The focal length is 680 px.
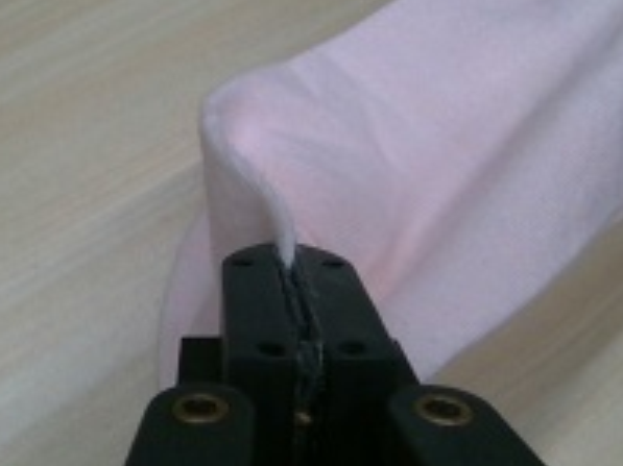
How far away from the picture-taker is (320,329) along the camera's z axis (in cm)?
8.4

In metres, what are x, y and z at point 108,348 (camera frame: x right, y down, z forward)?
(-0.046, 0.026, 0.147)

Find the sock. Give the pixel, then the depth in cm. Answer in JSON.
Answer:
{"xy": [527, 95], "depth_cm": 14.2}

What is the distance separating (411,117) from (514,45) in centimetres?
2.8

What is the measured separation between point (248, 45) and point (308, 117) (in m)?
0.080

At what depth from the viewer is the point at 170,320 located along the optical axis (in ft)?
0.492

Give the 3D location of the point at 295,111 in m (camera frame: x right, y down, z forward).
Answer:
(-0.004, -0.024, 0.135)

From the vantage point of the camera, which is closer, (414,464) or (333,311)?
(414,464)

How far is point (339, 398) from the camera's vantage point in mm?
79

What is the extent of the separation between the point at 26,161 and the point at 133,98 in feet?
0.115

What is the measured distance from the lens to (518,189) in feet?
0.439

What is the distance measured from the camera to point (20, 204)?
0.164m

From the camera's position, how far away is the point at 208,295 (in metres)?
0.149

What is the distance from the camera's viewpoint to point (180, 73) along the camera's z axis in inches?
7.69

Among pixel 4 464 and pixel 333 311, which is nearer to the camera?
pixel 333 311

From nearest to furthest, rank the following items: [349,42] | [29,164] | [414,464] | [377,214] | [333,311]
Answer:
1. [414,464]
2. [333,311]
3. [377,214]
4. [349,42]
5. [29,164]

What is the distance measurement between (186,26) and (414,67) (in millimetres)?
88

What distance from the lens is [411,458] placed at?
6.8 cm
